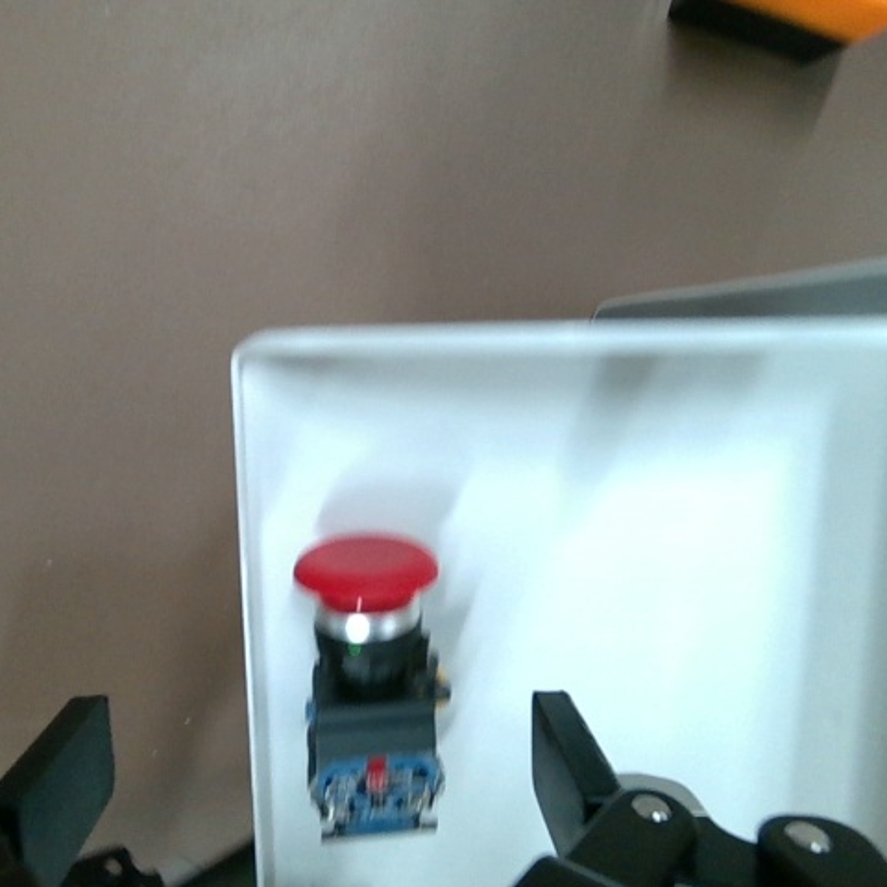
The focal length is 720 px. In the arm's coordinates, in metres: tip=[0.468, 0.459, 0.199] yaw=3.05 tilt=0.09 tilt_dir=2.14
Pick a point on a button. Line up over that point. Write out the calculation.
Button: pixel (364, 686)
Spot straight below the gripper: (321, 652)
Error right in the image ≈ 0.011 m
Error up in the image ≈ -0.010 m
Image right, in the arm's axes = (cos(yaw), sin(yaw)) = (cos(3.05), sin(3.05)) = (-0.996, 0.091)
Image up, in the arm's axes = (-sin(yaw), cos(yaw)) = (-0.091, -0.996)
Move = error right · image right + error up · image up = 0.011 · (-0.996, 0.091) + (-0.010) · (-0.091, -0.996) = (-0.010, 0.011) m
New position = tip + move = (0.468, 0.459) + (-0.010, 0.011) = (0.458, 0.470) m
Distance to move = √((-0.010)² + 0.011²) = 0.015 m
Lined up before moving (within 0.02 m)? 0.015 < 0.02, so yes
